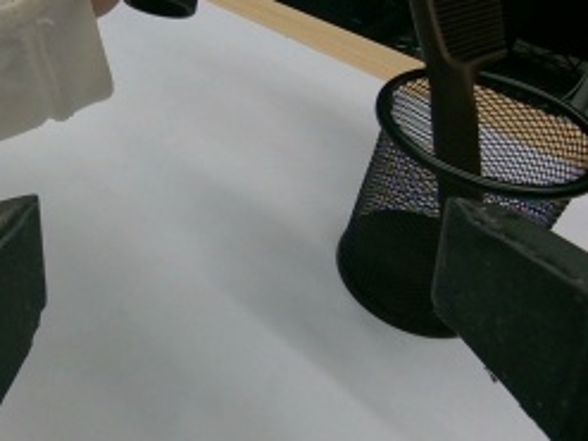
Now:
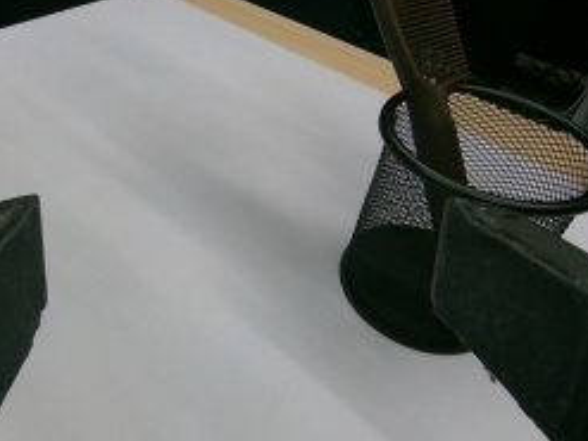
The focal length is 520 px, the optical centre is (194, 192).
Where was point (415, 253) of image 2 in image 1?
[413, 239]
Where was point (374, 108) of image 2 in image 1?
[371, 93]
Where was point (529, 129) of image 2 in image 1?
[526, 114]
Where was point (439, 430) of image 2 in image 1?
[435, 413]
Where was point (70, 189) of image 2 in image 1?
[67, 177]
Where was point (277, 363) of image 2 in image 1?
[275, 348]
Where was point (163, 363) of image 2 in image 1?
[161, 349]
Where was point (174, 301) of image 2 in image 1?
[172, 288]
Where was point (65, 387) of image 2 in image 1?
[64, 374]
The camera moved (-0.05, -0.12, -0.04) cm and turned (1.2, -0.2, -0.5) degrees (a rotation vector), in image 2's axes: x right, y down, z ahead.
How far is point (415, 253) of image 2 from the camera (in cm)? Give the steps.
In image 1: (413, 239)
Lens distortion: small
With the camera's turn undone = (413, 239) rotated by (-1.2, 0.2, 0.5) degrees = (415, 252)
Parallax in y = 252 - 253 = -1 px, too small to triangulate
Depth: about 22.0 cm
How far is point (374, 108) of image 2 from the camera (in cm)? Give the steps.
In image 1: (371, 93)
Lens distortion: small
With the camera's turn undone = (371, 93) rotated by (-1.2, 0.2, 0.5) degrees = (373, 106)
Parallax in y = 106 - 108 = -2 px, too small to triangulate
Depth: about 41.2 cm
